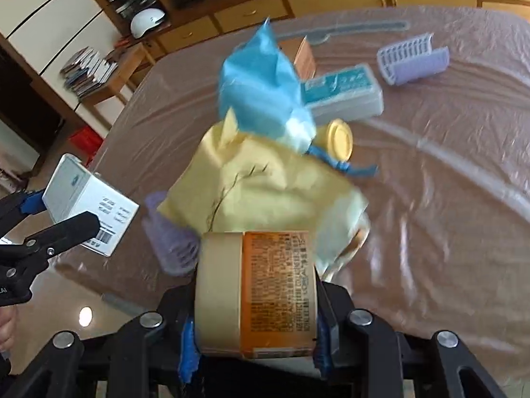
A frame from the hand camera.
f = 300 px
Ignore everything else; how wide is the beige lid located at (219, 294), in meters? I'd estimate 0.014 meters.
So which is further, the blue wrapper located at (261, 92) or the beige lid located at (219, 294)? The more distant is the blue wrapper.
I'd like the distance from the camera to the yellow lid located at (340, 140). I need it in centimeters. 22.7 centimeters or so.
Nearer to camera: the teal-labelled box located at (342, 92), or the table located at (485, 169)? The table, I think.
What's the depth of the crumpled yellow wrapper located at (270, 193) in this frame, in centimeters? 18.5 centimeters.
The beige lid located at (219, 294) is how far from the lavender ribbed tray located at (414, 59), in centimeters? About 27.2 centimeters.
